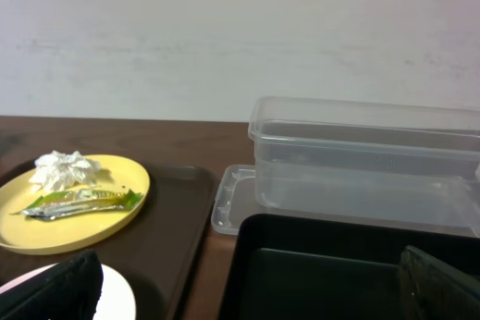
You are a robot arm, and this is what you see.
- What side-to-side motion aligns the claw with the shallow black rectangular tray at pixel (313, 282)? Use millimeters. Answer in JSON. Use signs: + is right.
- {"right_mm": 65}
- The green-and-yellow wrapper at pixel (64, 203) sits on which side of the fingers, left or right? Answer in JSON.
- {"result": "left"}
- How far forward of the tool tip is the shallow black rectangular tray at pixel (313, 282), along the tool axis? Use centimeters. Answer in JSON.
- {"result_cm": 14.1}
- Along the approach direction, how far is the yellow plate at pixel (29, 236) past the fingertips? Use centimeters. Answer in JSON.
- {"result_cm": 18.8}
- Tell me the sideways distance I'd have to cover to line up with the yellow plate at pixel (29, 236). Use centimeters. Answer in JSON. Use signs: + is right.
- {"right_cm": -23.4}
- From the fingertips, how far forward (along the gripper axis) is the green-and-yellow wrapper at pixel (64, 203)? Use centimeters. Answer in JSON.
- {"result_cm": 23.0}
